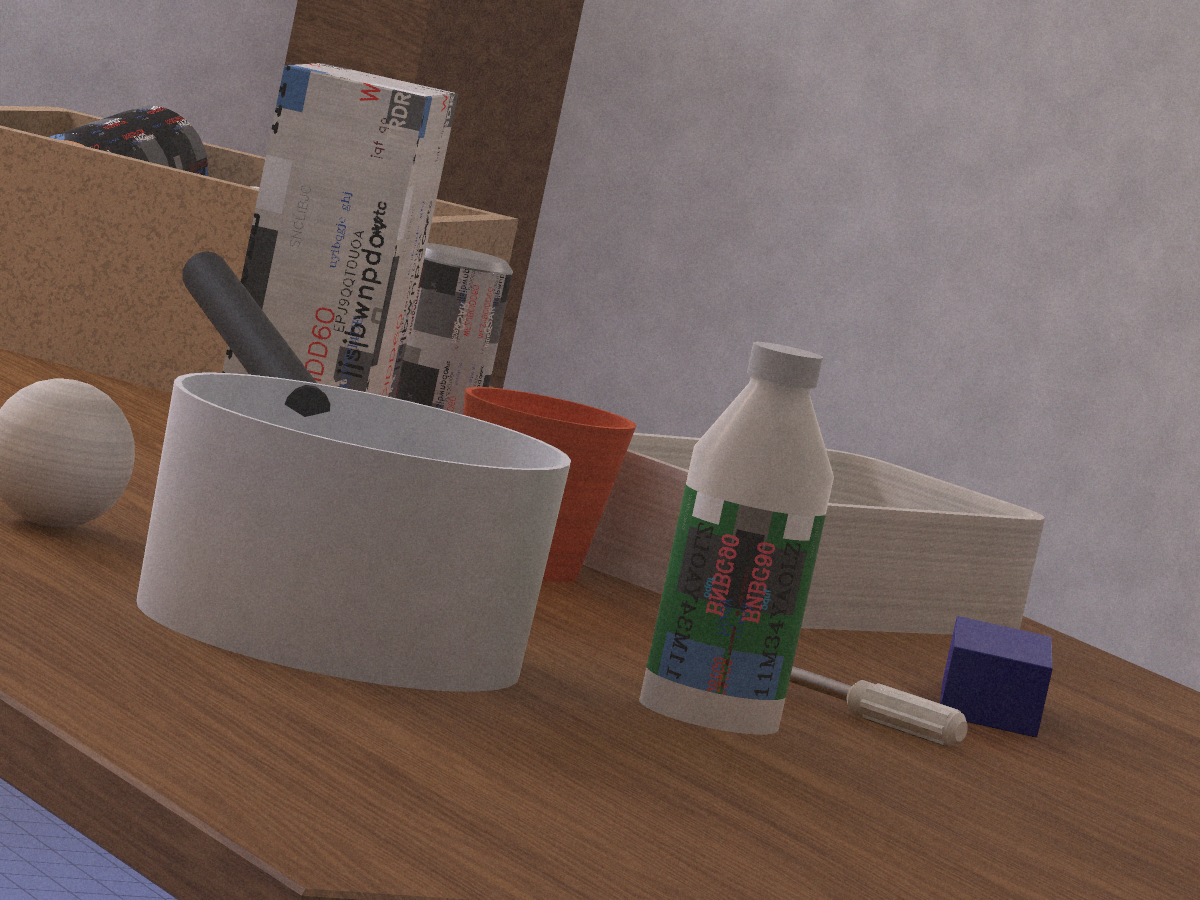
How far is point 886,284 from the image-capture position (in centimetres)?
527.3

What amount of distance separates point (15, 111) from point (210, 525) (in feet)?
2.94

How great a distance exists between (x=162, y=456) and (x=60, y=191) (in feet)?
2.27

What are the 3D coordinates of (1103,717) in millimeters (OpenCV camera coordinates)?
(235, 125, 2301)

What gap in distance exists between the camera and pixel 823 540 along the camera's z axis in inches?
93.25

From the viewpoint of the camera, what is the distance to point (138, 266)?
106.96 inches

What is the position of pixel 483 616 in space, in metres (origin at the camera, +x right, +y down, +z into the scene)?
(-0.048, 0.068, 2.027)

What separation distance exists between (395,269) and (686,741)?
37.4 cm

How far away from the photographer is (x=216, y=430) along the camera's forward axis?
201.3 centimetres

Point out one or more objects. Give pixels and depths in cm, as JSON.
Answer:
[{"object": "ball", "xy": [63, 453], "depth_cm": 217.6}, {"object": "pot", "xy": [342, 519], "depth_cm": 199.3}]

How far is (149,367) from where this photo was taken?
271.8 centimetres

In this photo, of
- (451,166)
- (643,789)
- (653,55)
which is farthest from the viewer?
(653,55)

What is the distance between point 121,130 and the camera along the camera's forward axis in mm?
2794

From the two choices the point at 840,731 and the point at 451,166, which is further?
the point at 451,166

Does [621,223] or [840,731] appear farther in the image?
[621,223]

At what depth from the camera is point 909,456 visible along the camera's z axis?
5.33 metres

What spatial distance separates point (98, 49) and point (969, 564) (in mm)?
2490

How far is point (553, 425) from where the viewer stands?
2.33 m
